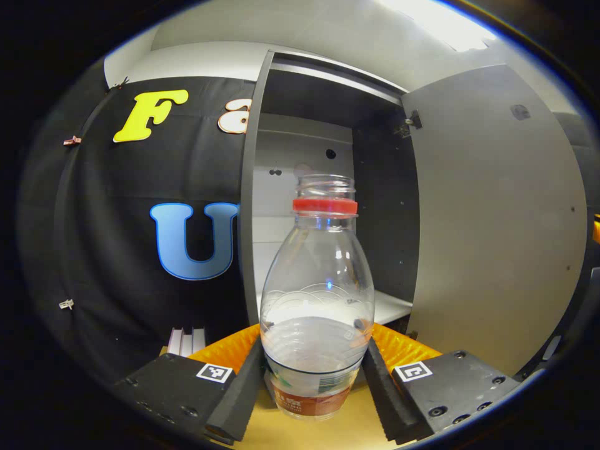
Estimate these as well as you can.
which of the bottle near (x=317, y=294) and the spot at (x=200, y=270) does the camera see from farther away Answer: spot at (x=200, y=270)
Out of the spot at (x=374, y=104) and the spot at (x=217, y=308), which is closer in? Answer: spot at (x=374, y=104)
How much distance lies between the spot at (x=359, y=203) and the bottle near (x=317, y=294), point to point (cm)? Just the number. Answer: 59.6
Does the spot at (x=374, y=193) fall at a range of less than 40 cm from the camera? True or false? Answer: False.
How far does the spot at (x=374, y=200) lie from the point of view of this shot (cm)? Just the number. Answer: 56.2
